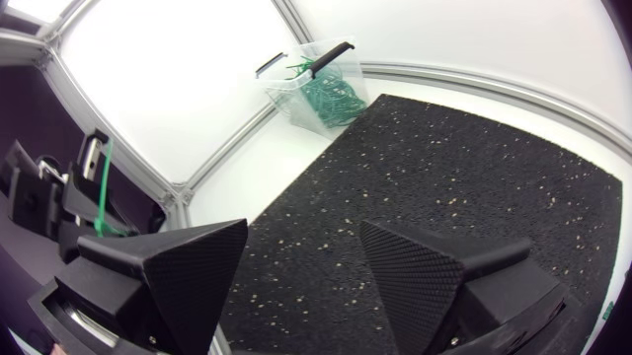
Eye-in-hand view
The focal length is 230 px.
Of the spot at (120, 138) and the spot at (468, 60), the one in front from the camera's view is the spot at (468, 60).
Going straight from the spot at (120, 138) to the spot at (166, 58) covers 287 mm.
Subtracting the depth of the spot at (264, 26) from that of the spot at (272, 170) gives -115 mm.
